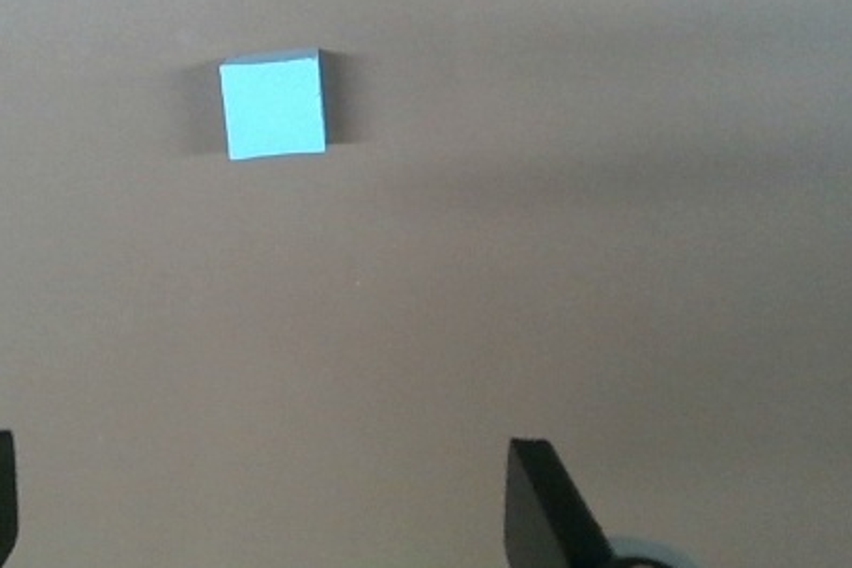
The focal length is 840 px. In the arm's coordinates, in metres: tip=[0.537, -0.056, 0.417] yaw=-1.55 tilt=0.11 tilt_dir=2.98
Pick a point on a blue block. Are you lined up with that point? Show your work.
Blue block: at (272, 91)
Where the gripper would land: (309, 155)
Gap right in the image ≈ -0.022 m
Gap up in the image ≈ 0.040 m
Image right, in the arm's axes = (cos(yaw), sin(yaw)) = (cos(-1.55), sin(-1.55)) = (0.021, -1.000)
Image up, in the arm's axes = (-sin(yaw), cos(yaw)) = (1.000, 0.021)
Move = gap right × image right + gap up × image up = -0.022 × (0.021, -1.000) + 0.040 × (1.000, 0.021) = (0.040, 0.023) m
Goal = tip + move = (0.537, -0.056) + (0.040, 0.023) = (0.577, -0.033) m
Length of the move = √(0.040² + 0.023²) = 0.046 m
Lined up (within 0.02 m)? 0.046 ≥ 0.02, so no
